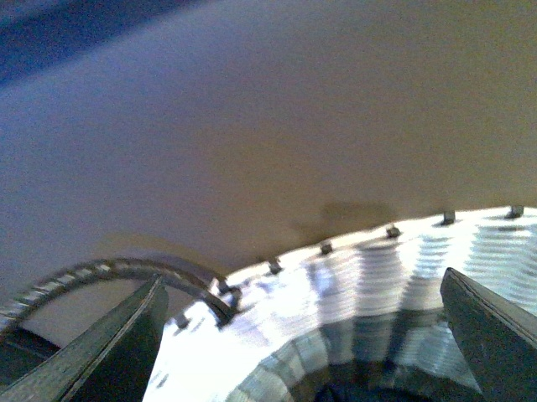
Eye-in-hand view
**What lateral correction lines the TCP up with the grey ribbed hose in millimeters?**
That's 103 mm left.

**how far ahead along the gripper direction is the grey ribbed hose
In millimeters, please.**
52 mm along the approach axis.

